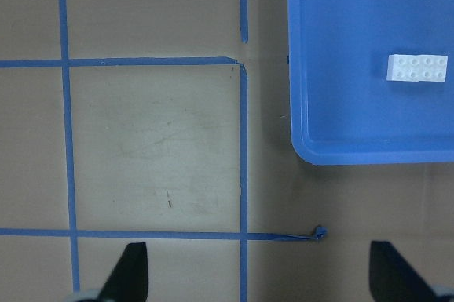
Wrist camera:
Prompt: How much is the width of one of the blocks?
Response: 3 centimetres

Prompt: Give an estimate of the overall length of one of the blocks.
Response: 7 centimetres

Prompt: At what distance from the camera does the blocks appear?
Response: 44 centimetres

